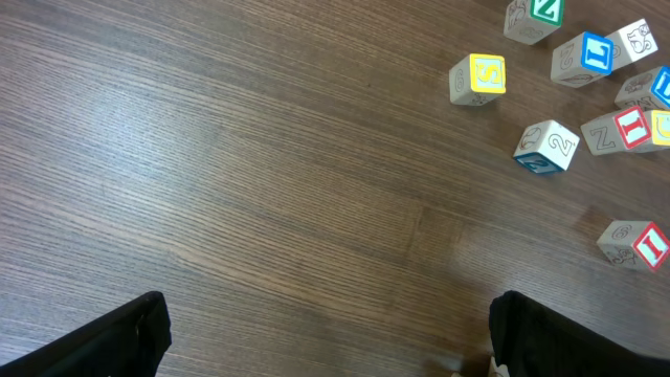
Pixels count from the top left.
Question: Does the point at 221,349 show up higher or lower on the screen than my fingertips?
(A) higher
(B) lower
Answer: B

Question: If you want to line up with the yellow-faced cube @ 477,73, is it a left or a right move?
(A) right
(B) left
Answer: A

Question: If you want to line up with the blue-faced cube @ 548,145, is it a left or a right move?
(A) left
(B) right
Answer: B

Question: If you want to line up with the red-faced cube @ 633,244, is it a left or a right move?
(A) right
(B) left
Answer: A

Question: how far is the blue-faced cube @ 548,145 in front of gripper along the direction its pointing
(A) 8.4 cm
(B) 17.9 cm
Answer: B

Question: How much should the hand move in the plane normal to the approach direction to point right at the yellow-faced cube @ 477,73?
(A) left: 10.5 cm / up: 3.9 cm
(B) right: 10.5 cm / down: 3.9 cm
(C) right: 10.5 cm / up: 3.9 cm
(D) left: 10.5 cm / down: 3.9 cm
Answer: C

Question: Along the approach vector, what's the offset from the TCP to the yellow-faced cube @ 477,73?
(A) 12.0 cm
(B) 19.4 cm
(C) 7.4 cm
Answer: B

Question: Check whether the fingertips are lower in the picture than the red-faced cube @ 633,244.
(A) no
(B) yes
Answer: B

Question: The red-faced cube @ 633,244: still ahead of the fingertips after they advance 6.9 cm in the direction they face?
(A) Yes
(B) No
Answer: A

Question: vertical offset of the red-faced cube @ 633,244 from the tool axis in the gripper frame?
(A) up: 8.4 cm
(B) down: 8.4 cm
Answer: B

